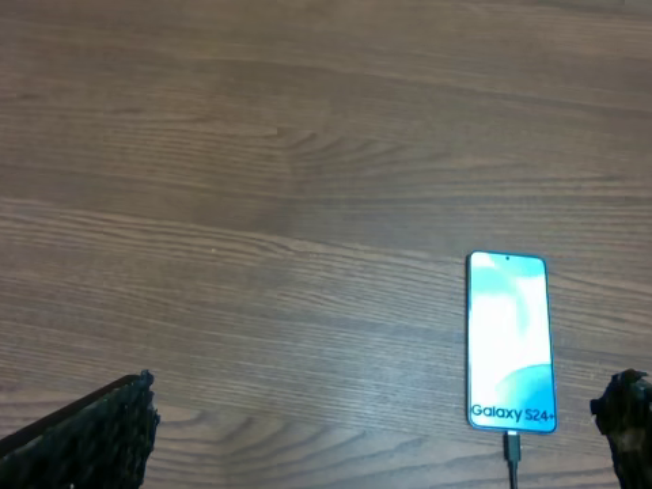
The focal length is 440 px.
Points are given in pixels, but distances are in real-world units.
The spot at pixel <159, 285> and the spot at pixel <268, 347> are 11.4 cm apart.
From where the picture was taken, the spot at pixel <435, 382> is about 37.4 cm away.
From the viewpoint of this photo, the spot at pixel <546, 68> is 50.3 cm away.
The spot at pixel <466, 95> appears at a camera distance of 48.9 cm.
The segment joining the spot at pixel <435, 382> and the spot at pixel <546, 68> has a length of 39.1 cm.
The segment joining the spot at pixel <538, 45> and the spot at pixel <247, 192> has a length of 39.4 cm.
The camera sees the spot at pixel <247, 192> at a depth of 44.4 cm.
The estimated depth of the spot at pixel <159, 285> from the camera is 41.0 cm.
